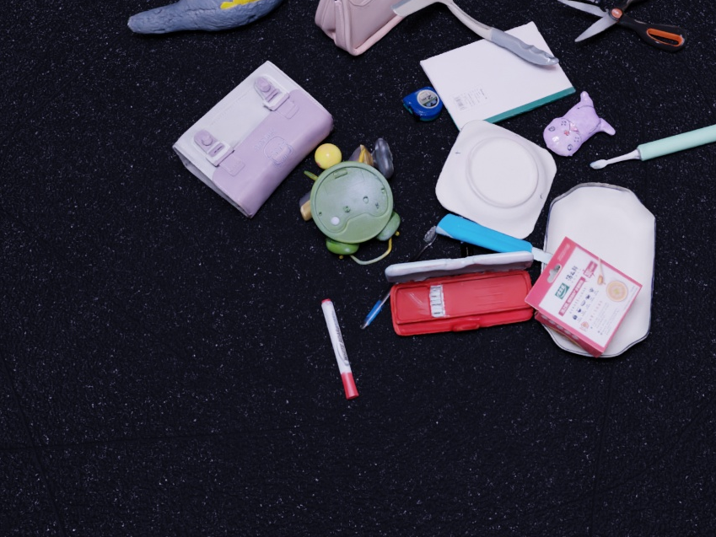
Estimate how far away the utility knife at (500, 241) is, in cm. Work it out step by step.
Edge pixels: (439, 221), (549, 260)
Physical size across the view ≈ 16.8 cm
Size in the image = sqrt((549 - 439)^2 + (260 - 221)^2) = 117 px
Focal length ≈ 770 px
Depth = focal length * physical size / size in the image = 770 * 16.8 / 117 = 110.6 cm
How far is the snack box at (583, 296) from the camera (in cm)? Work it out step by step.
Edge pixels: (541, 273), (620, 323)
Physical size across the view ≈ 12.9 cm
Size in the image = sqrt((620 - 541)^2 + (323 - 273)^2) = 93 px
Depth = focal length * physical size / size in the image = 770 * 12.9 / 93 = 106.8 cm
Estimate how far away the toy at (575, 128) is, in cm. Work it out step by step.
Edge pixels: (547, 148), (596, 112)
Physical size across the view ≈ 9.4 cm
Size in the image = sqrt((596 - 547)^2 + (148 - 112)^2) = 61 px
Depth = focal length * physical size / size in the image = 770 * 9.4 / 61 = 118.7 cm
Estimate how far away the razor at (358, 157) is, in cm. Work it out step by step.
Edge pixels: (299, 201), (392, 153)
Physical size across the view ≈ 15.7 cm
Size in the image = sqrt((392 - 299)^2 + (201 - 153)^2) = 105 px
Depth = focal length * physical size / size in the image = 770 * 15.7 / 105 = 115.1 cm
